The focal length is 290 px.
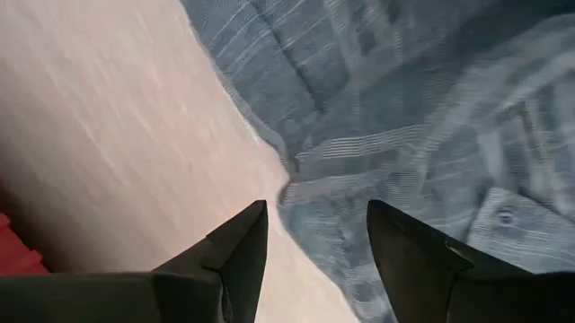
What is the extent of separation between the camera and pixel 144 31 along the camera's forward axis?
6.39 inches

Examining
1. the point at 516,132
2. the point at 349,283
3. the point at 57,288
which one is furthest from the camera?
the point at 349,283

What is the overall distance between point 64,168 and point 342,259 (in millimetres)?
216

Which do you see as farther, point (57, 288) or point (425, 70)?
point (425, 70)

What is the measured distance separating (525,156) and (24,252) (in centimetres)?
31.0

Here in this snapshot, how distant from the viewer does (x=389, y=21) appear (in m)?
0.13

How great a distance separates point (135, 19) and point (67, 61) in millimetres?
61

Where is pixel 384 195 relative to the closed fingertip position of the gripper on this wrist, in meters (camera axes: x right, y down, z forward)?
(0.042, -0.002, 0.049)

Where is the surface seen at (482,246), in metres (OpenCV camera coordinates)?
(0.101, 0.043, 0.152)

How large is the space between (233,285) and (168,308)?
0.03 metres

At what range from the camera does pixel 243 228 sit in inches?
3.17

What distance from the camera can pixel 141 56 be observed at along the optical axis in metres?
0.17

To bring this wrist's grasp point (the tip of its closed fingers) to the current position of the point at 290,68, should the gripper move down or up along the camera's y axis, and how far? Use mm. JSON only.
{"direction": "up", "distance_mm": 68}

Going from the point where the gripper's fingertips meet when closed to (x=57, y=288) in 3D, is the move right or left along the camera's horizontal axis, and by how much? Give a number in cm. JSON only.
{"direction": "left", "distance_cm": 3.9}

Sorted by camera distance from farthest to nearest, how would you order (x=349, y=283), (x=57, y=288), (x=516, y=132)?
(x=349, y=283)
(x=516, y=132)
(x=57, y=288)

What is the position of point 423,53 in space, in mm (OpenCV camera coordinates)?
(60, -50, 129)

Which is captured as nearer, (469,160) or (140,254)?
(469,160)

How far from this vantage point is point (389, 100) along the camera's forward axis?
14.1 cm

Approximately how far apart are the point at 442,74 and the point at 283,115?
7.8 centimetres

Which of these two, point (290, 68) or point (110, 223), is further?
point (110, 223)

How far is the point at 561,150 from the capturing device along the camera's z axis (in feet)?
0.41

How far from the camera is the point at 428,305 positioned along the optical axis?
67mm

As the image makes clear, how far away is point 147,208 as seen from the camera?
0.694 feet

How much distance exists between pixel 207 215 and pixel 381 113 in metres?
0.13

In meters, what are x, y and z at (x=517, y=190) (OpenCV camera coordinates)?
(0.109, 0.013, 0.138)

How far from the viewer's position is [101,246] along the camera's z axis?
241 mm

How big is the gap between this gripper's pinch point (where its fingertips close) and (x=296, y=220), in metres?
0.07
